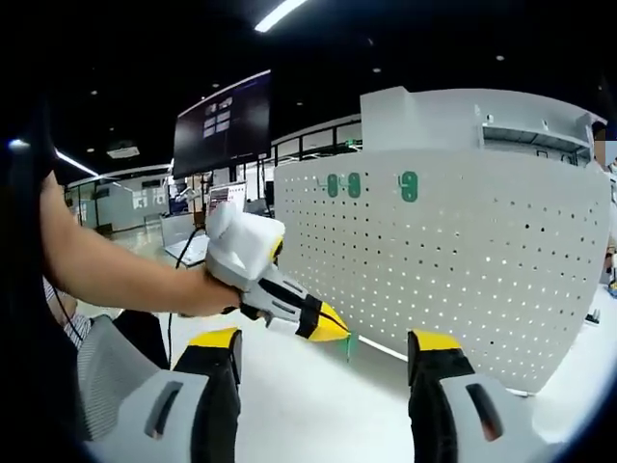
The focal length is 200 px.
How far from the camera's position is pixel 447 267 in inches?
9.84

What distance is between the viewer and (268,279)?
23.4cm

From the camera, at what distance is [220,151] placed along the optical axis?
0.661 meters

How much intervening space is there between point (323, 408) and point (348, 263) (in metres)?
0.268

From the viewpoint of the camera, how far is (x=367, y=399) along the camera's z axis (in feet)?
0.793

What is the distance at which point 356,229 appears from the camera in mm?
361

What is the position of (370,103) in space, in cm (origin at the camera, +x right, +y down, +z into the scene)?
(75.9, -202.8, 256.5)

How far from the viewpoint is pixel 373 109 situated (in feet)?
8.416

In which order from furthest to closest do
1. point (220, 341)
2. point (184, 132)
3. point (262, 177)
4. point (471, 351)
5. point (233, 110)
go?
point (262, 177) → point (184, 132) → point (233, 110) → point (471, 351) → point (220, 341)

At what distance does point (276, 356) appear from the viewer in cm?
34.8

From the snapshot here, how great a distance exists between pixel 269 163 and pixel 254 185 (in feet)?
2.379

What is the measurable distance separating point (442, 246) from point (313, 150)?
4.523m

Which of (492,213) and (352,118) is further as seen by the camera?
(352,118)

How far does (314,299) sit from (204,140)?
79.8 cm

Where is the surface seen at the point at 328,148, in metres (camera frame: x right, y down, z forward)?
(0.158, -1.888, 4.056)

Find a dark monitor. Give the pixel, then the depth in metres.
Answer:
(224, 122), 0.628 metres

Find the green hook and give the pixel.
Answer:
(348, 343)

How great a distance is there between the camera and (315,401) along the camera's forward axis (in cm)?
24.5

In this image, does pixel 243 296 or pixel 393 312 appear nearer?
pixel 243 296
